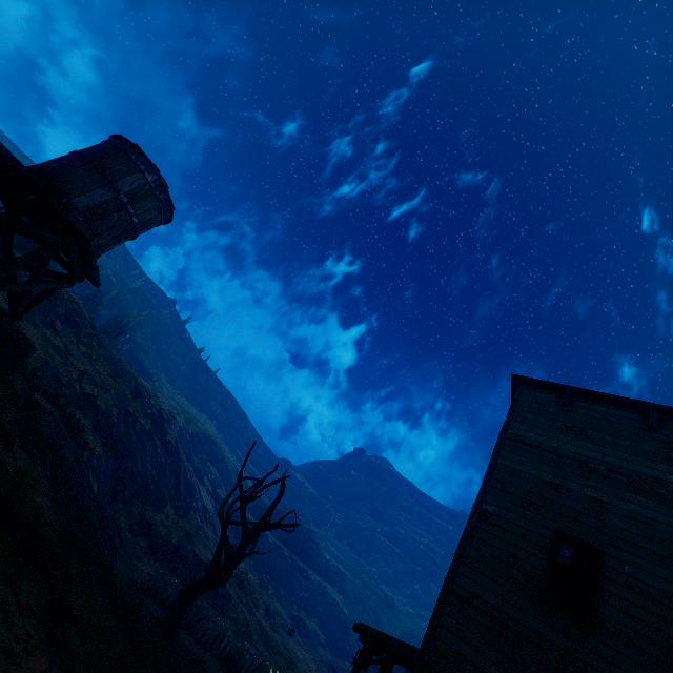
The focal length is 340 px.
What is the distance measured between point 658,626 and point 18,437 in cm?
1333

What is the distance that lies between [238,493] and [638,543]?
5849cm

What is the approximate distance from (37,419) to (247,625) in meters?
19.4

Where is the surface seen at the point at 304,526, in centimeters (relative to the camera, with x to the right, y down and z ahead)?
(-509, 3012, 5341)

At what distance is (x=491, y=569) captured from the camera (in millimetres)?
6992

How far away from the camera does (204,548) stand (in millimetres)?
22484

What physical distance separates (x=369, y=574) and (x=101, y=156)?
76.2 meters

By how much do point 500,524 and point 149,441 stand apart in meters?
23.6

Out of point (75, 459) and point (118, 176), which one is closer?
point (118, 176)

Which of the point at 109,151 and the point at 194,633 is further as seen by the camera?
the point at 194,633

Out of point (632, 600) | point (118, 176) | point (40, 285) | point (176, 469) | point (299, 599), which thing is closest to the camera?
point (632, 600)

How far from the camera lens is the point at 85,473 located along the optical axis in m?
12.4

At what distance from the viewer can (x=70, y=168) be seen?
8430 millimetres

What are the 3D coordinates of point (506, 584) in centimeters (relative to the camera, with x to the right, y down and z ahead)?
(340, 495, 673)

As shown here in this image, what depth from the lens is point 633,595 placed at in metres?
6.09

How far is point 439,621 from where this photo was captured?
6574 millimetres

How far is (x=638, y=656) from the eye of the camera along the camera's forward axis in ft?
18.1

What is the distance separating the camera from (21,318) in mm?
9078

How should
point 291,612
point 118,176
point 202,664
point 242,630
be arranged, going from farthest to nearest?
point 291,612
point 242,630
point 202,664
point 118,176

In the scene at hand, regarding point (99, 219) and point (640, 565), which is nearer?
point (640, 565)

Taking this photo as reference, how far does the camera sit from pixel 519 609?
639 cm

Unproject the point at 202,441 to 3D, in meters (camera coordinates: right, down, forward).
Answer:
(-20.00, 15.61, 50.19)

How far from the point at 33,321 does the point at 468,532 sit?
21.8 metres
